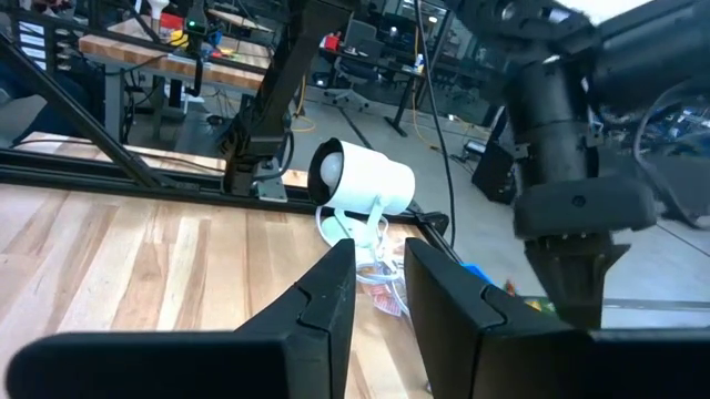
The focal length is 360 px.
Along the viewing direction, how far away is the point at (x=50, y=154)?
57.7 cm.
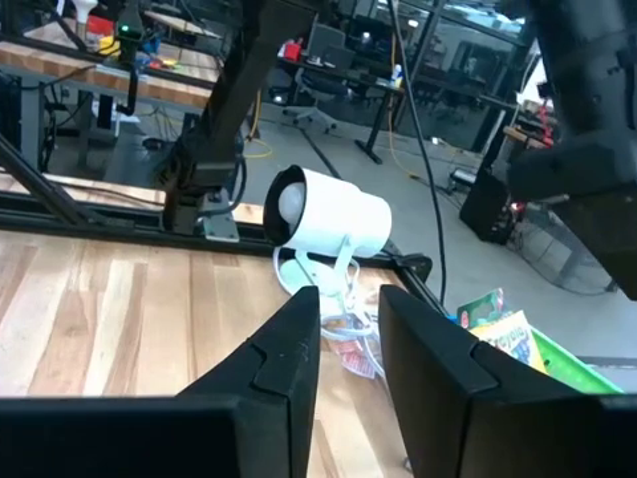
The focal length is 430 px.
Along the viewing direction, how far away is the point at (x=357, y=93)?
489.2 cm.
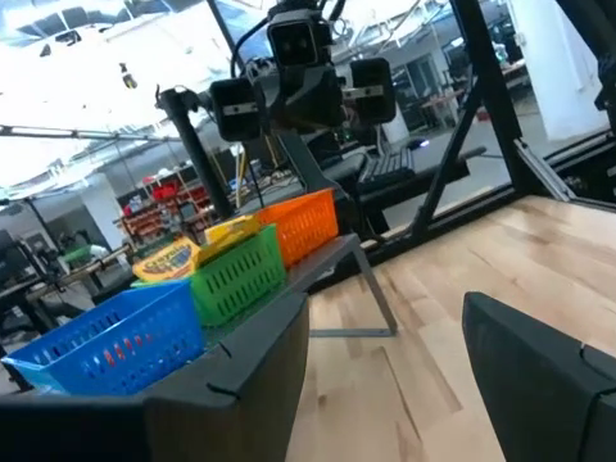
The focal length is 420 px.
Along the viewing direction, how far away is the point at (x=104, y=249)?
481.6 cm.
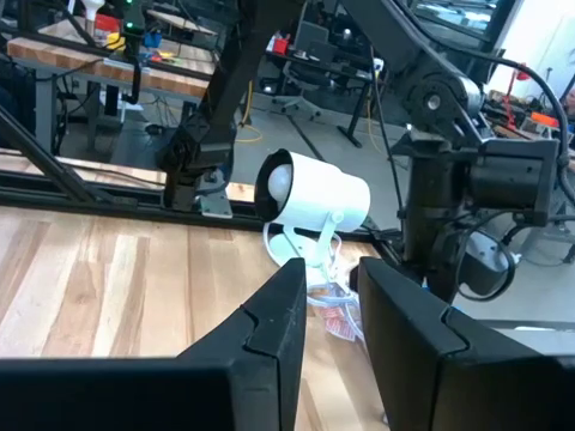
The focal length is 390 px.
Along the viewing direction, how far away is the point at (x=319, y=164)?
56.7 cm.
